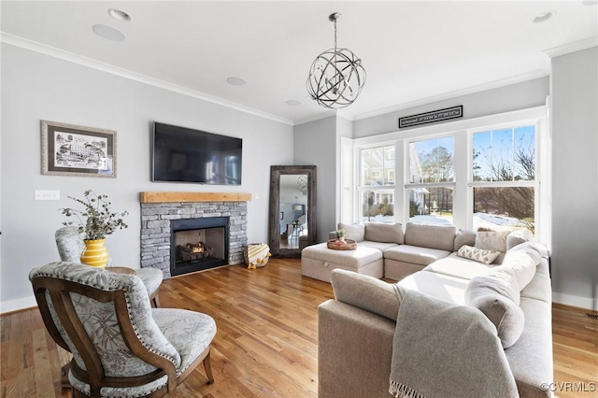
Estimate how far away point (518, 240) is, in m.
2.916
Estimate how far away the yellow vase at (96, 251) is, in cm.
189.7
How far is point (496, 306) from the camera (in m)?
1.061
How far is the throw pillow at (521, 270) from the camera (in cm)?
172.1
